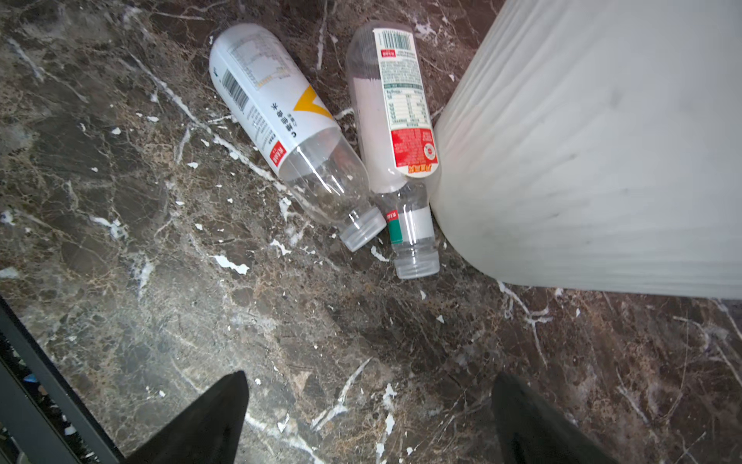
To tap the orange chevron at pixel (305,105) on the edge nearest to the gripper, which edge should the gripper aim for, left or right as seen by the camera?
Right

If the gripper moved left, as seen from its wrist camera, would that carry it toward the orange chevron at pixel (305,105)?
Yes

